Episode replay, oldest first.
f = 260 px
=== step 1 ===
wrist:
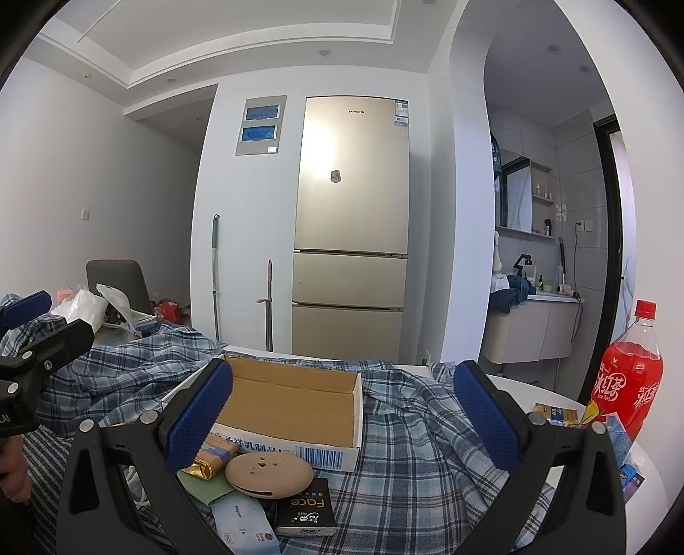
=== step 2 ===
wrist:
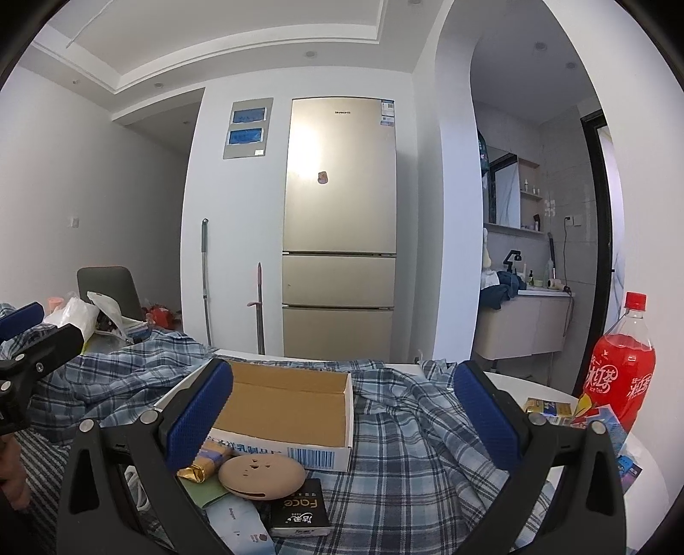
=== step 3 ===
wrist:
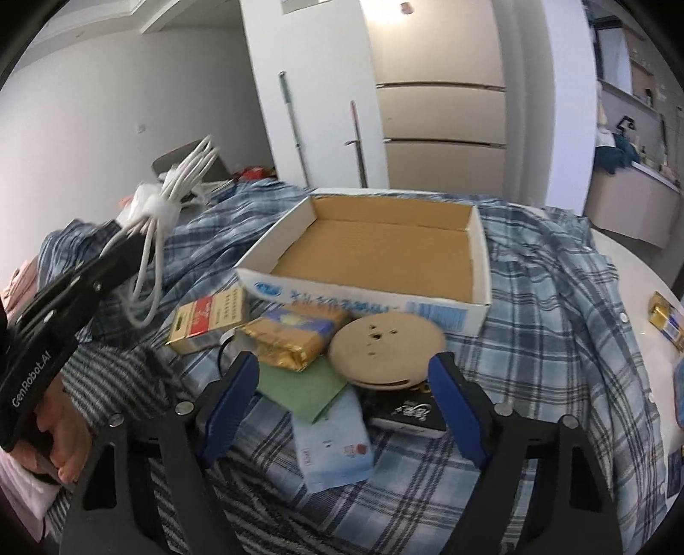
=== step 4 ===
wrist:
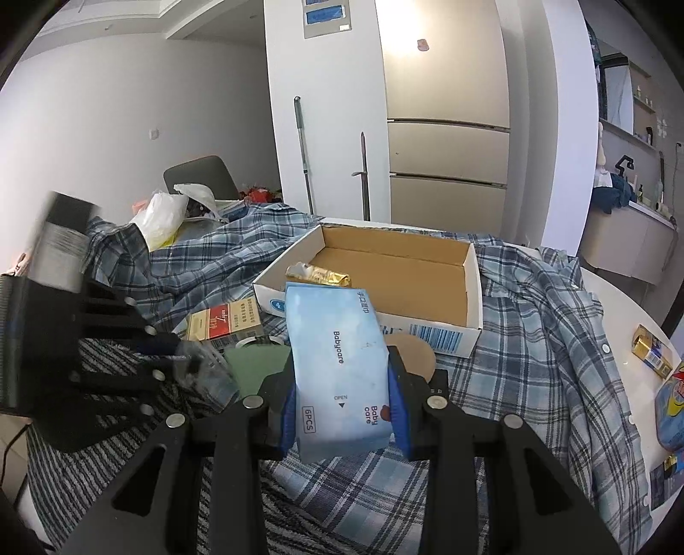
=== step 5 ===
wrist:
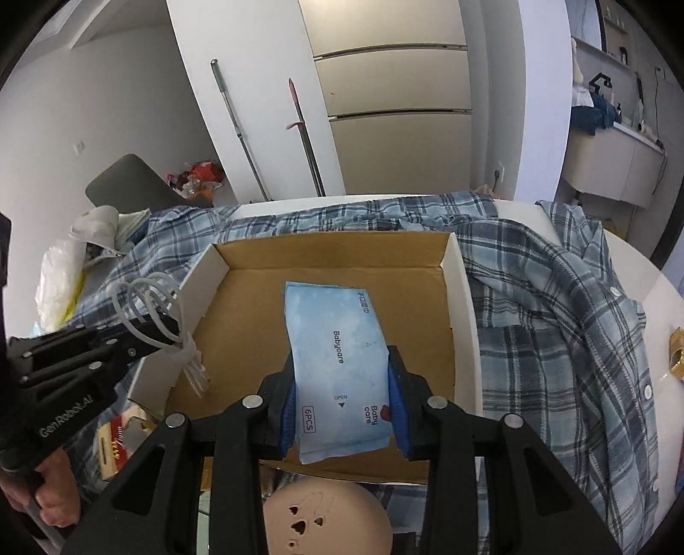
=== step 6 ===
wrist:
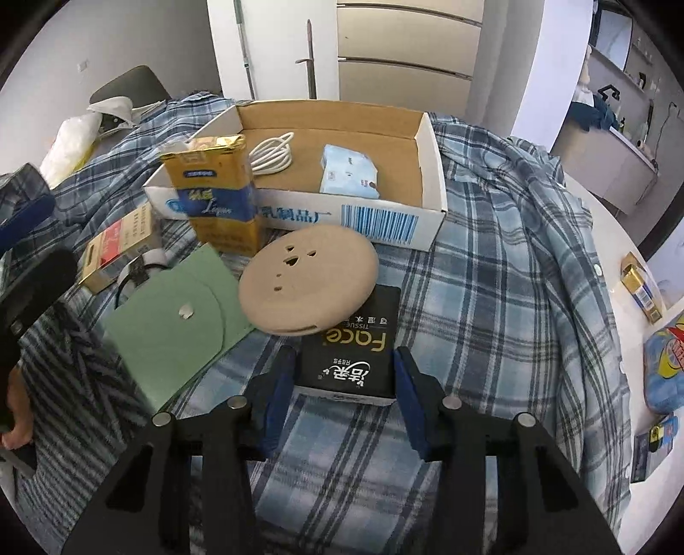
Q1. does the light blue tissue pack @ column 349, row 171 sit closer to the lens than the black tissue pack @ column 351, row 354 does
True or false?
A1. False.

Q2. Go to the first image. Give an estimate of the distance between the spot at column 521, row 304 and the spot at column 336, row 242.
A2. Approx. 106.4 centimetres.

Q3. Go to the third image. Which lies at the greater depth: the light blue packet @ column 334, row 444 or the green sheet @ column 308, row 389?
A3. The green sheet.

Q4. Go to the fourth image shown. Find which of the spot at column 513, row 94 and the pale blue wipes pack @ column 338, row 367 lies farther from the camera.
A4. The spot at column 513, row 94.

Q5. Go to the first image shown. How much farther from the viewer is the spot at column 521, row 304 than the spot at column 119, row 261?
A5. Approx. 33.3 centimetres.

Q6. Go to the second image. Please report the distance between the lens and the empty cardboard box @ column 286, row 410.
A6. Approx. 35.0 centimetres.

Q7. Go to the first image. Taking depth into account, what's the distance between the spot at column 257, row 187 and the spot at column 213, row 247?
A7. Approx. 52.7 centimetres.

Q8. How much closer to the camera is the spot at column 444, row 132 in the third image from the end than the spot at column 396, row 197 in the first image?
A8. 27.0 centimetres.

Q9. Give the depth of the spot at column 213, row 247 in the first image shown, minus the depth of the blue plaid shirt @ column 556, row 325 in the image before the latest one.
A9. 155.0 centimetres.

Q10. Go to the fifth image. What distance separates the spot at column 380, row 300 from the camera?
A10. Approx. 21.8 centimetres.

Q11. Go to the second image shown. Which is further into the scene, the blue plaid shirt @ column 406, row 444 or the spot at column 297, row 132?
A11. The spot at column 297, row 132.

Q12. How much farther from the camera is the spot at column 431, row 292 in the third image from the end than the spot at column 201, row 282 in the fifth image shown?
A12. 7.6 centimetres.

